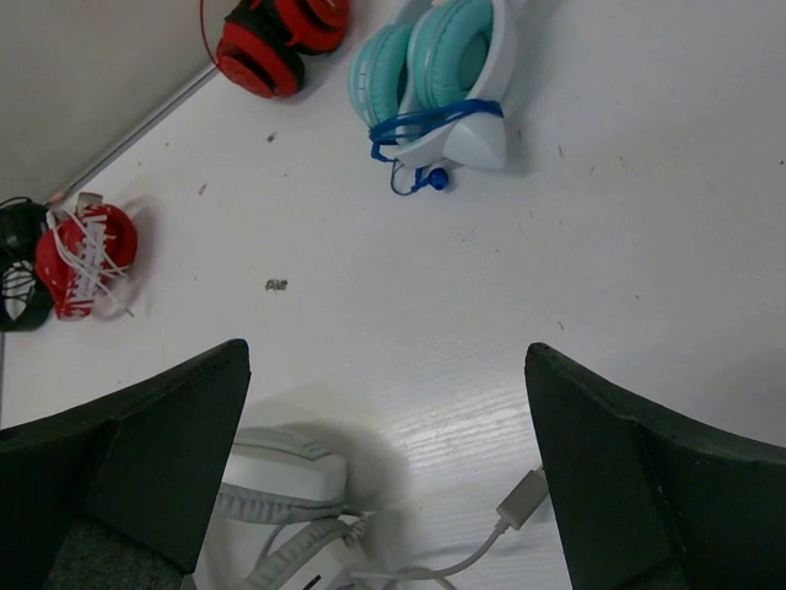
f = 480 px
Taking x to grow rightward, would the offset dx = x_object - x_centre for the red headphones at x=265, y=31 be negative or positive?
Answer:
Negative
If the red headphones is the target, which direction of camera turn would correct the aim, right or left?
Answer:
Left
